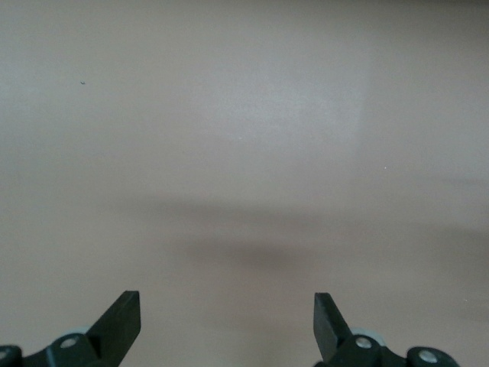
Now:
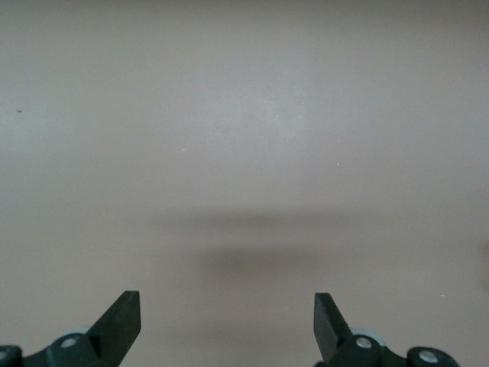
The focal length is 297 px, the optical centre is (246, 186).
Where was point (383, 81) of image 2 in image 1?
[438, 94]
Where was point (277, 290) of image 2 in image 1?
[313, 280]
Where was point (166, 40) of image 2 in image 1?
[236, 31]
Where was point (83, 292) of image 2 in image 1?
[125, 266]
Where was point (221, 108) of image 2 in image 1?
[282, 102]
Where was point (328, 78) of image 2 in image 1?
[386, 85]
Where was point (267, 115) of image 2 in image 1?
[324, 114]
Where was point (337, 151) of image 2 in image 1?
[386, 155]
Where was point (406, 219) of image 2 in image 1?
[442, 225]
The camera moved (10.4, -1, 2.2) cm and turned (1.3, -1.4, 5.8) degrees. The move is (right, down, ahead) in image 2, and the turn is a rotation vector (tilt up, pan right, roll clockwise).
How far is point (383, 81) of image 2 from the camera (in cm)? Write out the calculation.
Match in image 1: (438, 94)
Lens distortion: small
With the camera's turn undone = (438, 94) rotated by (-1.3, 1.4, -5.8) degrees = (437, 81)
Shift in x = 437 − 383 = 54 px
Pixels from centre = 437 − 246 = 191 px
Depth = (focal length × move right − pixels from centre × move ahead) / shift = (297 × 10.4 − 191 × 2.2) / 54 = (3088.8 − 420.2) / 54 = 2668.6 / 54 = 49.4 cm
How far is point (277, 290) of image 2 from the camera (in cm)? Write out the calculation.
Match in image 1: (313, 280)
Lens distortion: small
With the camera's turn undone = (313, 280) rotated by (-1.3, 1.4, -5.8) degrees = (331, 280)
Shift in x = 331 − 277 = 54 px
Pixels from centre = 331 − 246 = 85 px
Depth = (focal length × move right − pixels from centre × move ahead) / shift = (297 × 10.4 − 85 × 2.2) / 54 = (3088.8 − 187) / 54 = 2901.8 / 54 = 53.7 cm
